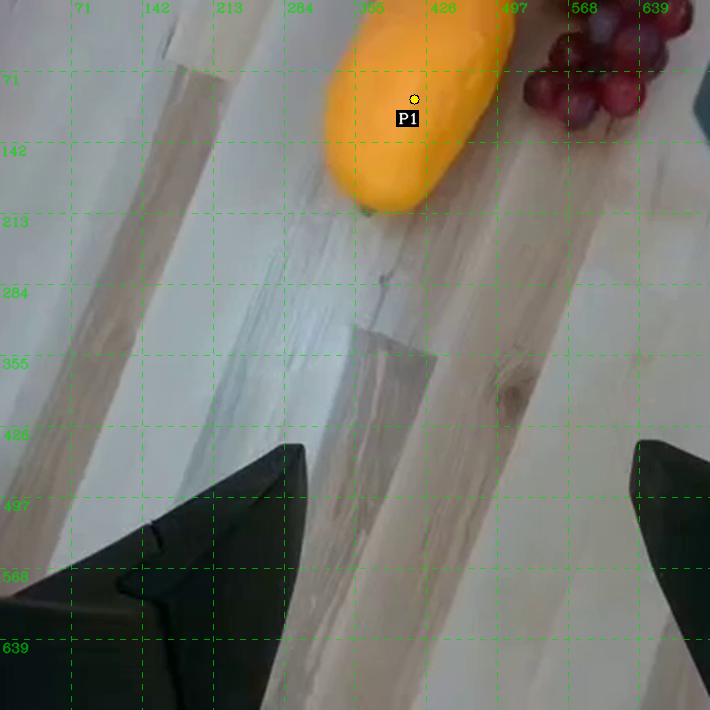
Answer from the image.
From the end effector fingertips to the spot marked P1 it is 18.0 cm.
